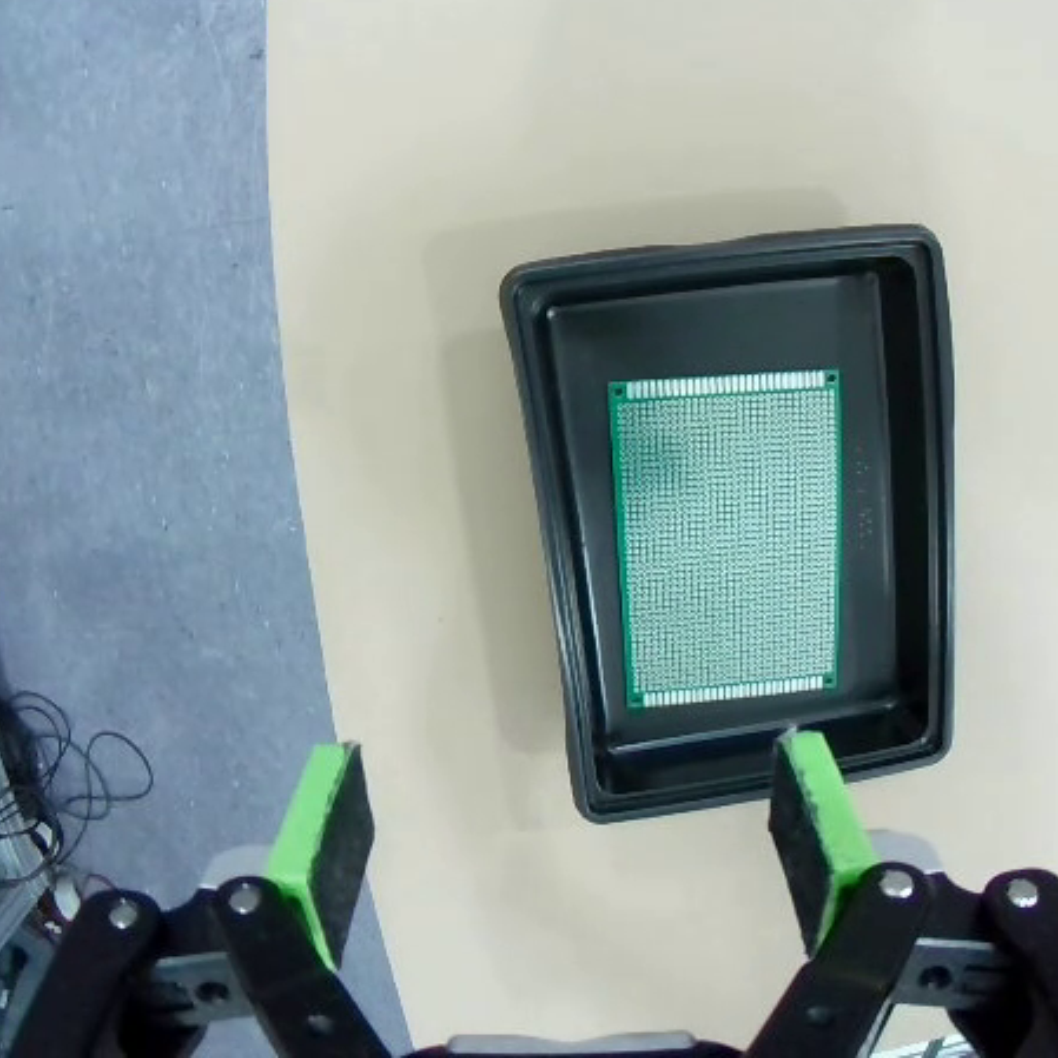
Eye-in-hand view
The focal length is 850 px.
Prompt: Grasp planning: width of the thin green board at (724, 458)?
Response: Close to 8.0 centimetres.

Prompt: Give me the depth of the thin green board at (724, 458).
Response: Around 28.4 centimetres.

